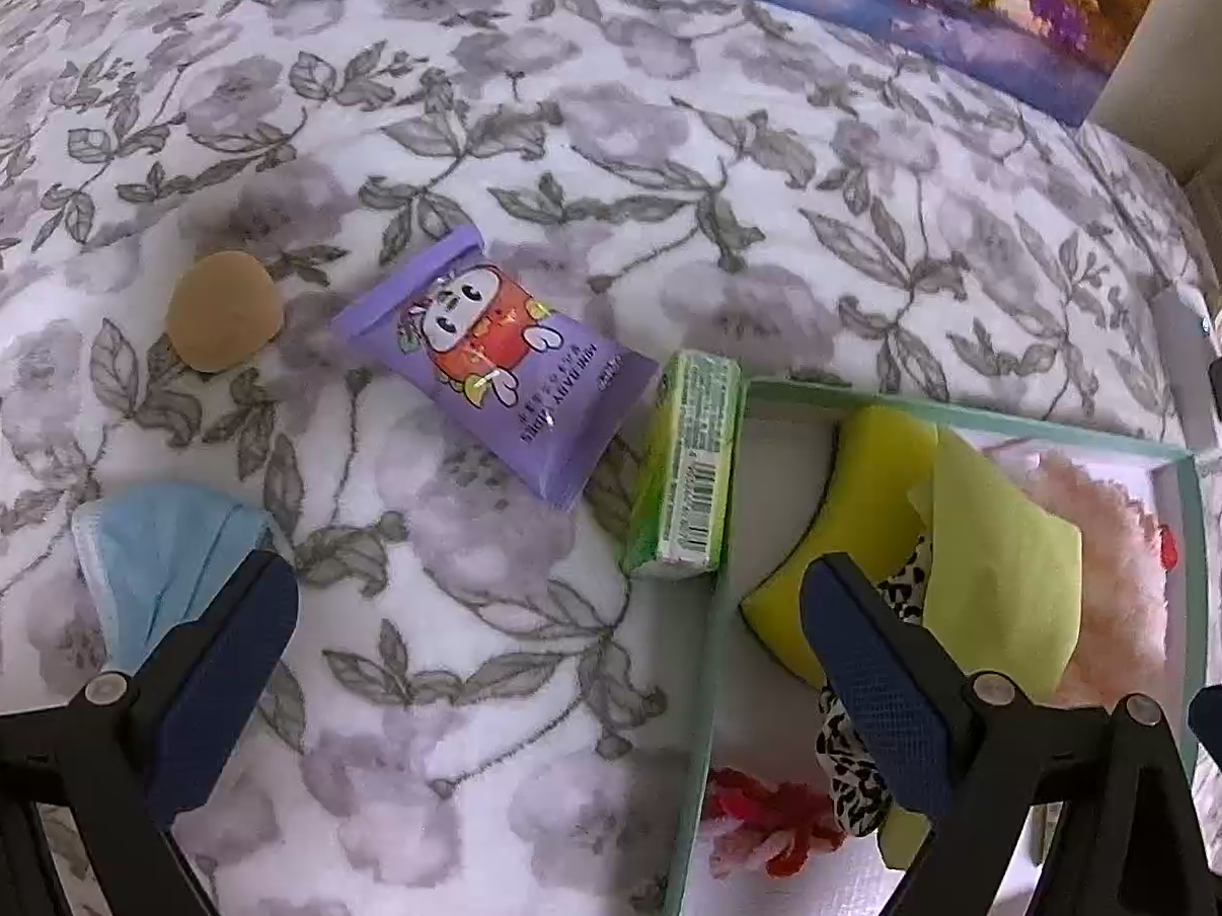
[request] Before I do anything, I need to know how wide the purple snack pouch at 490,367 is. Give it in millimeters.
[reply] ~50 mm
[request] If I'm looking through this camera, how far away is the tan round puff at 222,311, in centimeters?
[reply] ~22.5 cm
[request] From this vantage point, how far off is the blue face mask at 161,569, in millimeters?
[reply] ~174 mm
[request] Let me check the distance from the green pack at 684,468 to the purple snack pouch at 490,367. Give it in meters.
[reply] ~0.074 m
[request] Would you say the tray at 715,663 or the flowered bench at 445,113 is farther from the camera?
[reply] the flowered bench
